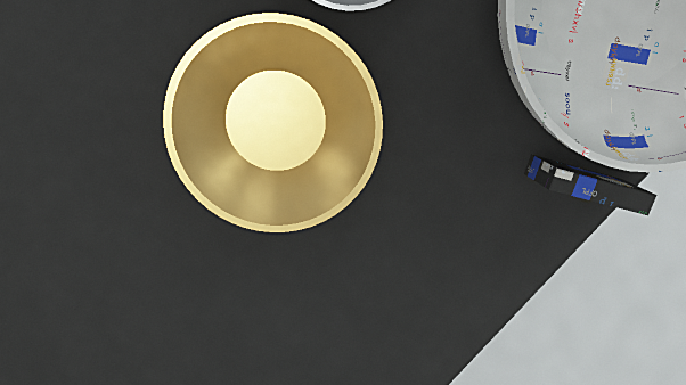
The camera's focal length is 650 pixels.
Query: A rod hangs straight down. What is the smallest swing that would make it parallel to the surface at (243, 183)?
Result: Roughly 44 degrees.
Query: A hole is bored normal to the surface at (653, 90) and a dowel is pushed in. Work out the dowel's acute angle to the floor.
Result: Roughly 58 degrees.
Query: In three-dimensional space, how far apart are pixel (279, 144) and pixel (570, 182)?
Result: Roughly 191mm.
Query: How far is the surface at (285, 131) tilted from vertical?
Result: Roughly 90 degrees.
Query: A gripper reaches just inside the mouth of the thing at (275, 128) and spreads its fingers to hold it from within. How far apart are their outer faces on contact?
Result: Roughly 123mm.
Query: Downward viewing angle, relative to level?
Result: Roughly 75 degrees.
